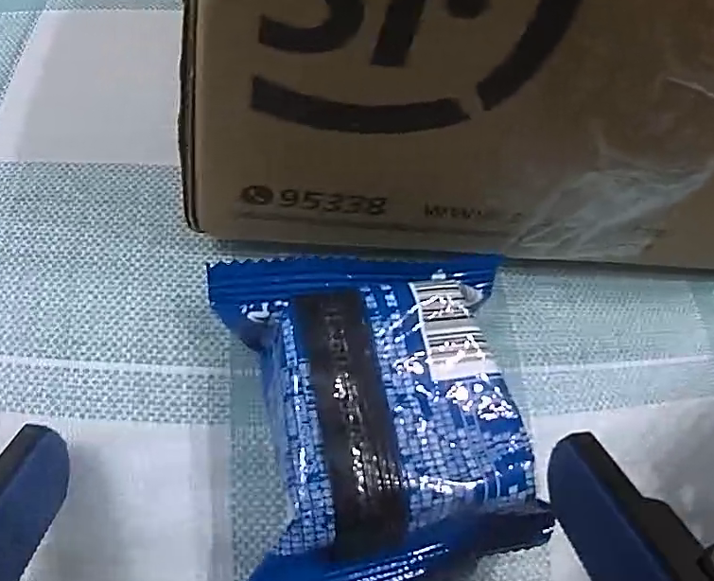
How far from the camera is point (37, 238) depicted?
15.4 cm

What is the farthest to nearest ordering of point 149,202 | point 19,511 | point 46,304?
point 149,202 → point 46,304 → point 19,511

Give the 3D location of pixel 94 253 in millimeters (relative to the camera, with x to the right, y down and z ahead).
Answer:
(-76, -10, 156)

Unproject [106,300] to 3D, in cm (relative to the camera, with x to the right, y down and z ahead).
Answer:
(-6.9, 0.3, 15.1)

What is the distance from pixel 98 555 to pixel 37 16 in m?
0.208

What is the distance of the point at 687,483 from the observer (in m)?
0.138

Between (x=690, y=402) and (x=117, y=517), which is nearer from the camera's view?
(x=117, y=517)

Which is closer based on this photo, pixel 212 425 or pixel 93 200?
pixel 212 425

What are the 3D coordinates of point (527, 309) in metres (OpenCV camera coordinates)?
(0.046, 0.005, 0.154)

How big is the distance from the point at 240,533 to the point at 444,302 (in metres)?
0.074

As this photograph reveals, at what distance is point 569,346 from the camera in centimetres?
15.1

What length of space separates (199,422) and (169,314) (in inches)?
1.23

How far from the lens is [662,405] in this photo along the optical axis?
148 mm

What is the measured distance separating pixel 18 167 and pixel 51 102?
0.031m

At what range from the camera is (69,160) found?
16.9 cm

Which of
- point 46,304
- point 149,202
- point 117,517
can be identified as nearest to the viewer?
point 117,517

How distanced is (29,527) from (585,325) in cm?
14.6

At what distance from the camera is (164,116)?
0.185 meters

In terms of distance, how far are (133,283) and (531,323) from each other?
4.34 inches

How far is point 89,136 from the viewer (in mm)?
175

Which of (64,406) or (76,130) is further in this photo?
(76,130)

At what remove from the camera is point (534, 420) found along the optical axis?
0.457 ft

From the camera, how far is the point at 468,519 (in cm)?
11.3
